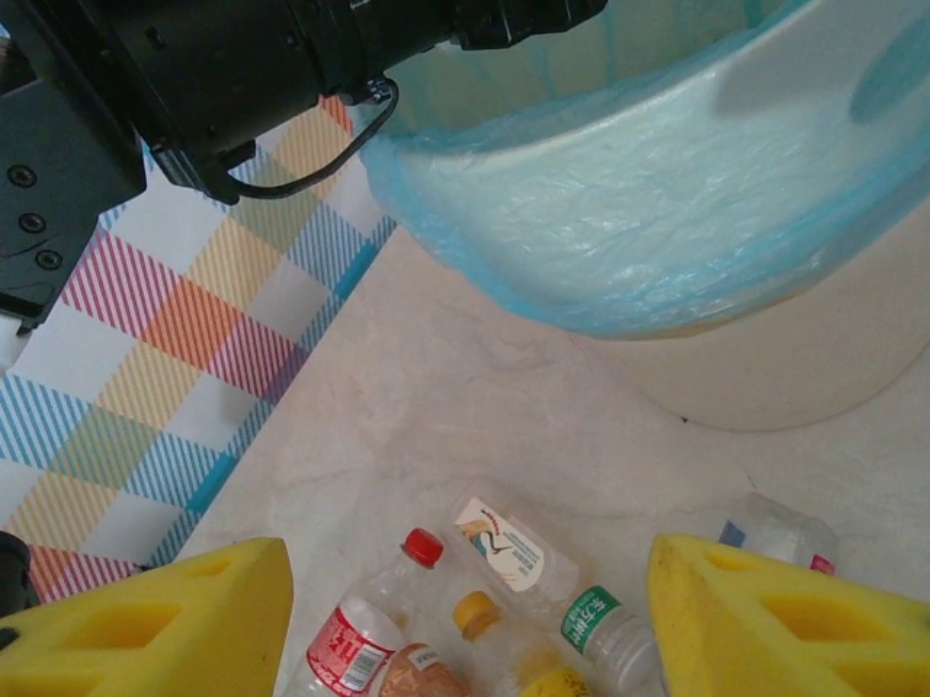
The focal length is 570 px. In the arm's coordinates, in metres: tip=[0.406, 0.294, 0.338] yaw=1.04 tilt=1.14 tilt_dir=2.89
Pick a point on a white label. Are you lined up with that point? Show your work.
White label: pixel (504, 548)
Where the gripper would land if lowered straight down: (767, 687)
Error right in the image ≈ -0.131 m
Error up in the image ≈ 0.085 m
Image right, in the arm's axes = (cos(yaw), sin(yaw)) = (cos(1.04), sin(1.04)) = (0.506, 0.862)
Image up, in the arm's axes = (-sin(yaw), cos(yaw)) = (-0.862, 0.506)
Move = error right × image right + error up × image up = -0.131 × (0.506, 0.862) + 0.085 × (-0.862, 0.506) = (-0.140, -0.070) m
Goal = tip + move = (0.406, 0.294) + (-0.140, -0.070) = (0.266, 0.224) m
Length of the move = √((-0.140)² + (-0.070)²) = 0.157 m
Lined up (within 0.02 m)? 0.157 ≥ 0.02, so no
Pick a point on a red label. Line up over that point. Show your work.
Red label: pixel (343, 659)
Where the gripper would land if lowered straight down: (767, 687)
Error right in the image ≈ -0.273 m
Error up in the image ≈ 0.026 m
Image right, in the arm's axes = (cos(yaw), sin(yaw)) = (cos(1.04), sin(1.04)) = (0.506, 0.862)
Image up, in the arm's axes = (-sin(yaw), cos(yaw)) = (-0.862, 0.506)
Move = error right × image right + error up × image up = -0.273 × (0.506, 0.862) + 0.026 × (-0.862, 0.506) = (-0.161, -0.222) m
Goal = tip + move = (0.406, 0.294) + (-0.161, -0.222) = (0.245, 0.072) m
Length of the move = √((-0.161)² + (-0.222)²) = 0.274 m
Lined up before the move (within 0.02 m)? 0.274 ≥ 0.02, so no
